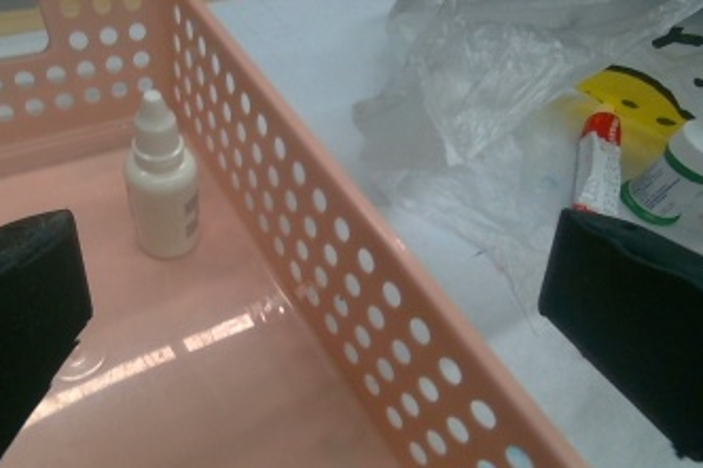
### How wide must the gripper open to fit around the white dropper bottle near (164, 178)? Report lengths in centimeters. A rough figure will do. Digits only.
3

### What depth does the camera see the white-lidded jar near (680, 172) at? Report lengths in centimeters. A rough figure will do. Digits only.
27

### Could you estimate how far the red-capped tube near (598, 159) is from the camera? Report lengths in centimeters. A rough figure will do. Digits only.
30

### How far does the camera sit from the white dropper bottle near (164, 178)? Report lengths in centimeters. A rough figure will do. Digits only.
19

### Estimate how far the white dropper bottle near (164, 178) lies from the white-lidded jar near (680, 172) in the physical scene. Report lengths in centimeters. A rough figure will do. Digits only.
29

